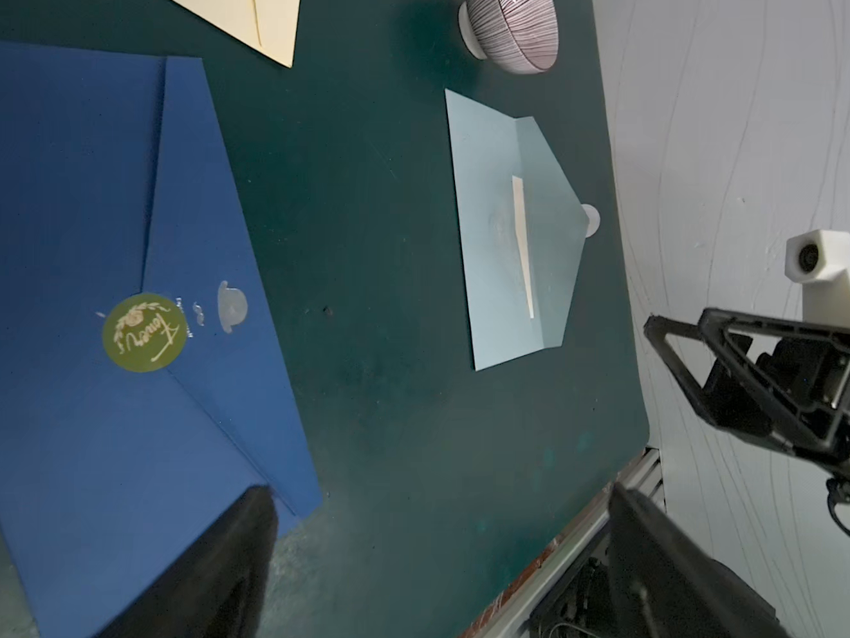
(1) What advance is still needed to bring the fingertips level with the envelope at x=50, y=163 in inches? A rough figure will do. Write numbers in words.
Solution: Four inches.
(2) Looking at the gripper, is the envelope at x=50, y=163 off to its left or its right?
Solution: Left.
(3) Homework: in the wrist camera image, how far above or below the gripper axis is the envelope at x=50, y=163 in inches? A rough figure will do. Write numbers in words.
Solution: Up two inches.
